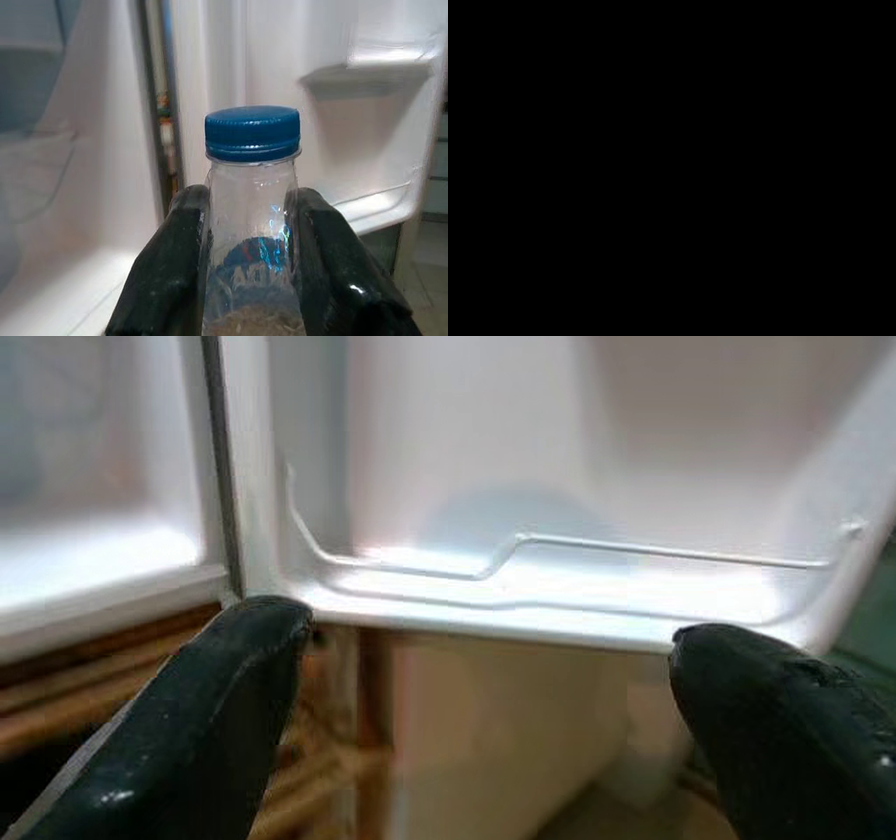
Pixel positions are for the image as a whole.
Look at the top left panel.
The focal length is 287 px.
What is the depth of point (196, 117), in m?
0.322
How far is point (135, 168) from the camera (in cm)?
37.0
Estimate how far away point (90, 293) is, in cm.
35.9
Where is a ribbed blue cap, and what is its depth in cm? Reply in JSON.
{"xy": [252, 132], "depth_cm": 7.4}
